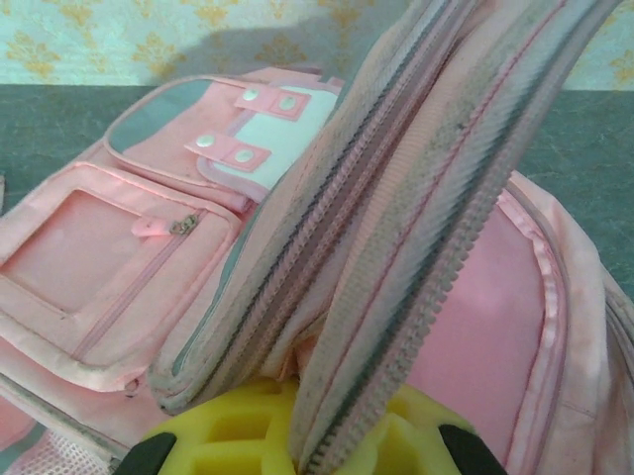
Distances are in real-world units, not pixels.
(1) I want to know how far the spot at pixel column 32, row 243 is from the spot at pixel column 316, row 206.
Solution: 0.230 m.
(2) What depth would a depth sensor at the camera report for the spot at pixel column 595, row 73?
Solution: 0.478 m.
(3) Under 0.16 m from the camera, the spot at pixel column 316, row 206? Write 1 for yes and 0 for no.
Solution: 1
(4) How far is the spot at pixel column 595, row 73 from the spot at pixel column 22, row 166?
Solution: 0.665 m.
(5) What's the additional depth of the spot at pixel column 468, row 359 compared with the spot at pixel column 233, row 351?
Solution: 0.153 m.
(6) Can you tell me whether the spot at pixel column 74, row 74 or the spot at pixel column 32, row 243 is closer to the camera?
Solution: The spot at pixel column 32, row 243.
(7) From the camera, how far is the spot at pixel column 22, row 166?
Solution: 0.393 m.
